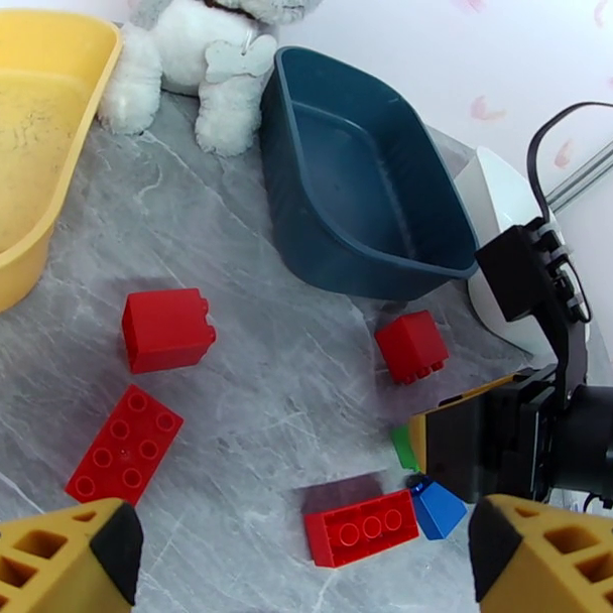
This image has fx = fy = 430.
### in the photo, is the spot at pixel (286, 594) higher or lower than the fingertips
lower

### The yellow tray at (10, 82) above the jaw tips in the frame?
yes

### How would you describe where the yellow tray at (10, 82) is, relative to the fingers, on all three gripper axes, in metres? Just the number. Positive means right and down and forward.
-0.244, -0.146, 0.240

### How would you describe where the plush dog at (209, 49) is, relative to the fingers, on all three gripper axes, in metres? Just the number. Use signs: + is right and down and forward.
-0.066, -0.133, 0.230

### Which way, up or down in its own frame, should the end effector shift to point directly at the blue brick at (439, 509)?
down

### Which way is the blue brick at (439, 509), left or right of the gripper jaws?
right

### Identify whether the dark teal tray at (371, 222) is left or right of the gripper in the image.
right

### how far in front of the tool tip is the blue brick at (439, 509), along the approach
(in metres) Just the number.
0.103

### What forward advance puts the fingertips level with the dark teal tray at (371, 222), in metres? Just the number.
0.300

